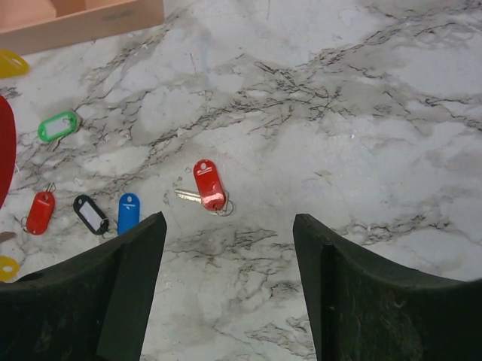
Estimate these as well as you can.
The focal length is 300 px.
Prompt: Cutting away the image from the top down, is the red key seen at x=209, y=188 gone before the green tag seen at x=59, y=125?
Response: no

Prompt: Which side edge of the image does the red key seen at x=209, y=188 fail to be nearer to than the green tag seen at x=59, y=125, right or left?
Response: left

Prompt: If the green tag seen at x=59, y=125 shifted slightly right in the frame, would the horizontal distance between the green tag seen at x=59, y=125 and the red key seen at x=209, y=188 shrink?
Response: yes

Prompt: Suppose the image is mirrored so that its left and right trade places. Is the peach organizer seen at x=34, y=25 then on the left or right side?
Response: right

